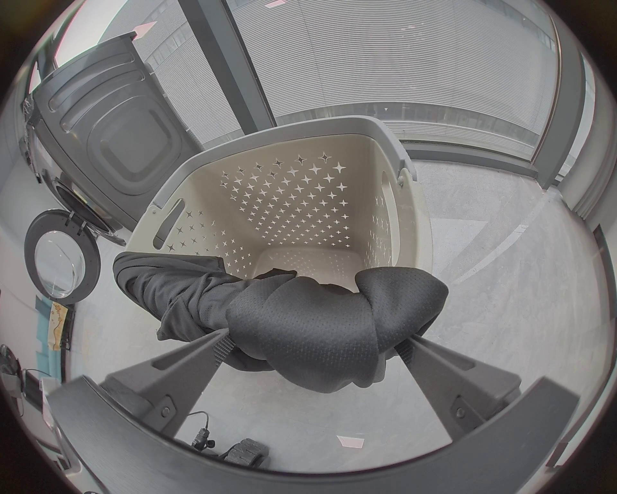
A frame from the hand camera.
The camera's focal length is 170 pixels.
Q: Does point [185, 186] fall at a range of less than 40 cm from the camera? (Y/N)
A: Y
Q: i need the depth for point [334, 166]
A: 25.0 cm
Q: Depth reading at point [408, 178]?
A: 10.7 cm
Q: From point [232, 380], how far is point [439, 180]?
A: 98.1 cm
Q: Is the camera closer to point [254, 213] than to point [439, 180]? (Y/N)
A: Y
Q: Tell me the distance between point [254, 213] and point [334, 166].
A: 23.1 cm
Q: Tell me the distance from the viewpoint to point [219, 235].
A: 37.9 cm
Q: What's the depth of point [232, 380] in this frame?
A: 36.0 cm
